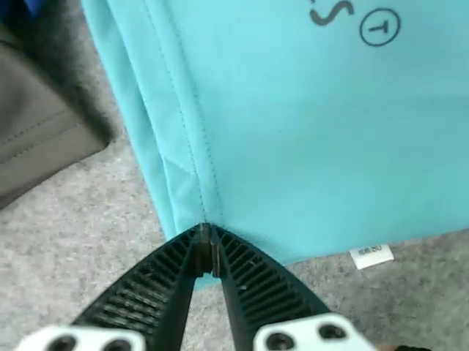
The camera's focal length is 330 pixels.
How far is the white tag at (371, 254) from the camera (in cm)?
13.5
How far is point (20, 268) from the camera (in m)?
0.152
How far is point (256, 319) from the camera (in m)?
0.079
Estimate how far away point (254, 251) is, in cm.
10.5
